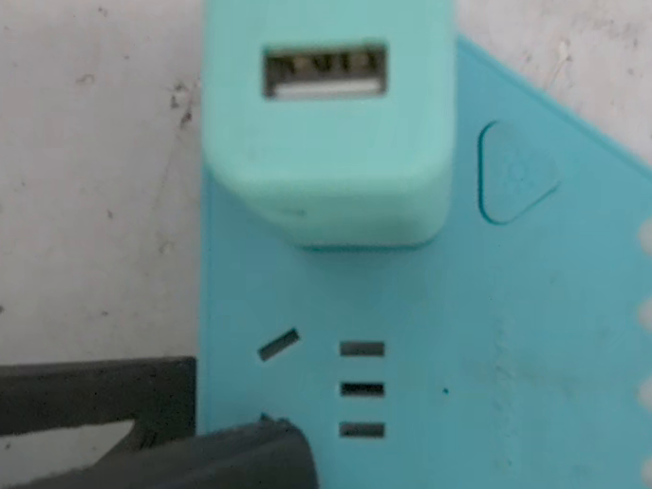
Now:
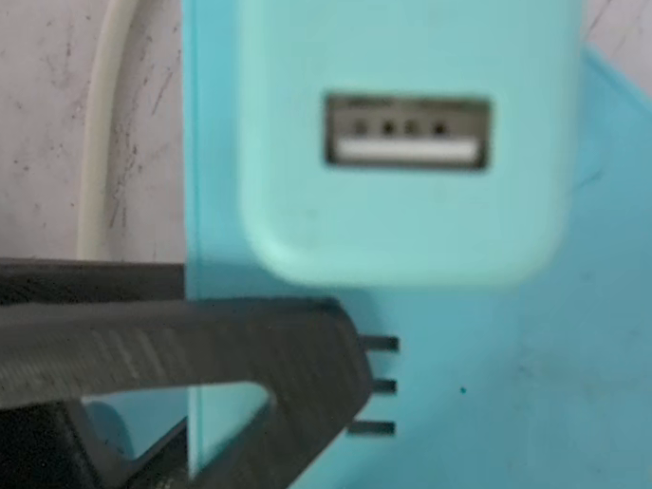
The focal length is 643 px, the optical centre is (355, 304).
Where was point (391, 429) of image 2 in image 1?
moved
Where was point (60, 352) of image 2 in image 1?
moved
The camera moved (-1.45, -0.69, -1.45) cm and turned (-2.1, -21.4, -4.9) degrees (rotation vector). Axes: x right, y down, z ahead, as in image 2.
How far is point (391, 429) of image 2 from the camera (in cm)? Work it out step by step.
Same point in image 1: it moved, so can't triangulate
Depth ≈ 10.1 cm
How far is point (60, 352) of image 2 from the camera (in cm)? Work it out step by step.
Same point in image 1: it moved, so can't triangulate
Depth ≈ 8.4 cm
